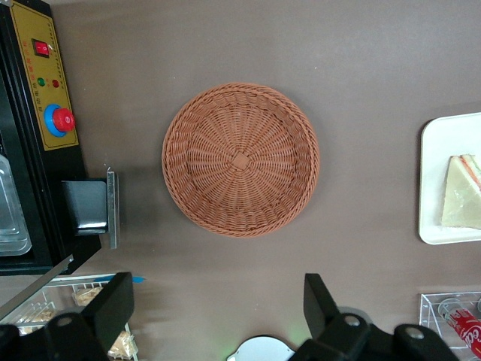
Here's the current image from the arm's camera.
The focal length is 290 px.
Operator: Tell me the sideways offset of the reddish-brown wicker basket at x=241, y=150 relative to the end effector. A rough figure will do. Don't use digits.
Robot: Right by thirteen millimetres.
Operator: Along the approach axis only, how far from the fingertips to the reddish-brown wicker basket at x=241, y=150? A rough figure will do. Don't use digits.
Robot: Four hundred twenty-four millimetres.
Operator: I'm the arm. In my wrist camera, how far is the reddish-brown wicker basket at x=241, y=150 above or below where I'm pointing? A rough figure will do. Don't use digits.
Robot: Up by forty-nine millimetres.
